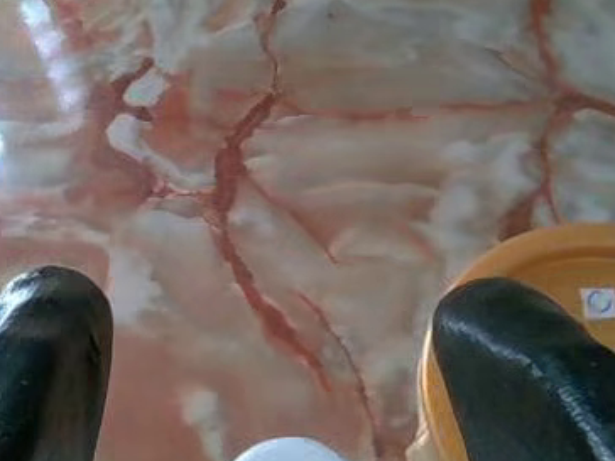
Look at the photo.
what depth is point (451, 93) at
Maybe 0.371 m.
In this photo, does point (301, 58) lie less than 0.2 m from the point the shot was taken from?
nope
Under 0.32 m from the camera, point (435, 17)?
nope
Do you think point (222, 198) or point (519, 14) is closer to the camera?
Point (222, 198) is closer to the camera.
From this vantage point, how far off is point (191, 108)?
Maybe 0.364 m.
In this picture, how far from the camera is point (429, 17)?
0.408 m from the camera.
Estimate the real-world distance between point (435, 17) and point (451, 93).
Close to 0.063 m.
